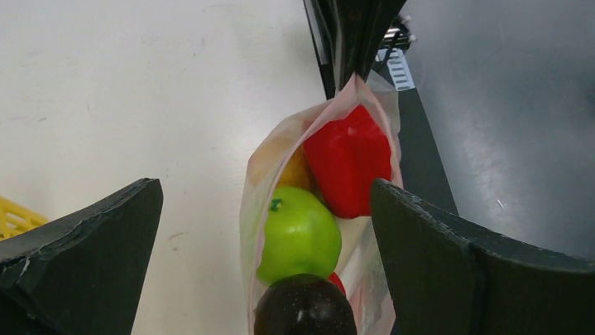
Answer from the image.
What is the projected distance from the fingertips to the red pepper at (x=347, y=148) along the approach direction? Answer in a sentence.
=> The gripper's remaining advance to be level with the red pepper at (x=347, y=148) is 7.8 centimeters.
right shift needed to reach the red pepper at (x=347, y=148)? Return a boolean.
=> true
